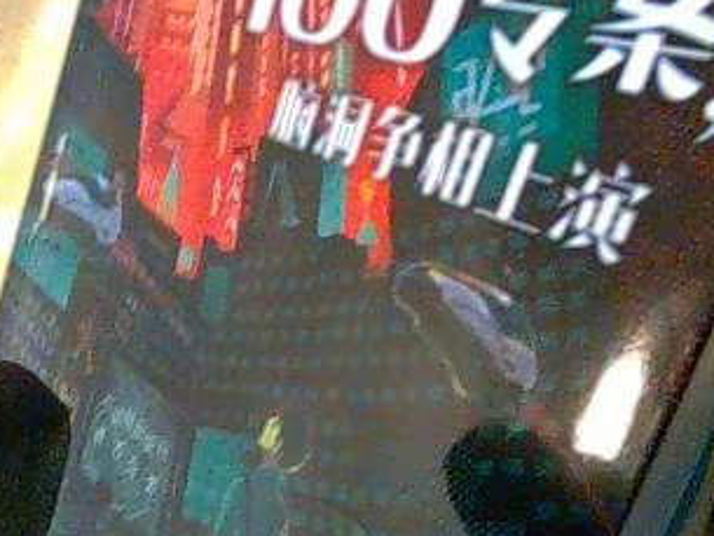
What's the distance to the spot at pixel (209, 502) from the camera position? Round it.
13 centimeters
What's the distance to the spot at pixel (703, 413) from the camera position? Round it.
9 centimeters
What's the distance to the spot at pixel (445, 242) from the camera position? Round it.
10 centimeters
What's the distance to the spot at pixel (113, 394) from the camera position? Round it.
15 centimeters
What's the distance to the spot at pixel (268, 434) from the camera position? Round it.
12 centimeters
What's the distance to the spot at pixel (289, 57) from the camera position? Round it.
12 centimeters
